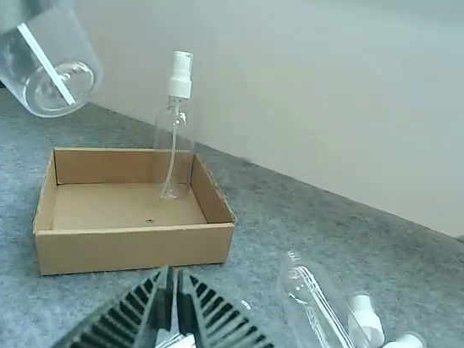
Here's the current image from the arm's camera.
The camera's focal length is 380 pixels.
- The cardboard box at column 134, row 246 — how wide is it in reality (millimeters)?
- about 156 millimeters
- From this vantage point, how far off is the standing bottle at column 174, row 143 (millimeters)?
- about 376 millimeters
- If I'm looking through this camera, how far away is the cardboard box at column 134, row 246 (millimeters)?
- about 294 millimeters
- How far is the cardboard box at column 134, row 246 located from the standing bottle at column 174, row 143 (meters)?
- about 0.126 meters
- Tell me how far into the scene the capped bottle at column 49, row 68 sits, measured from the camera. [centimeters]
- about 15.3 centimeters
